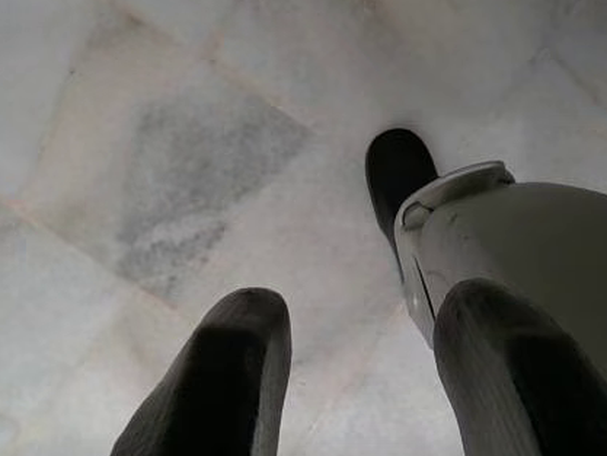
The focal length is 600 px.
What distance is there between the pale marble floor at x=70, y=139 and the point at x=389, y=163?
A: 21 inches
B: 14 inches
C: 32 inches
B
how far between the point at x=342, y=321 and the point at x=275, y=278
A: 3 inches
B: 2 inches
A
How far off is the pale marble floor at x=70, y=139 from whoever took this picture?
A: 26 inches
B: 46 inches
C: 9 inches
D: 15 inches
A
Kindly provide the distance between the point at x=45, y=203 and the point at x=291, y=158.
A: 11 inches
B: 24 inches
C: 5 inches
A
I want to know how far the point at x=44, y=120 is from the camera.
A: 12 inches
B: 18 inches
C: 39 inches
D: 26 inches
D
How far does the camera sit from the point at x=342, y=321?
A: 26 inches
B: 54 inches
A
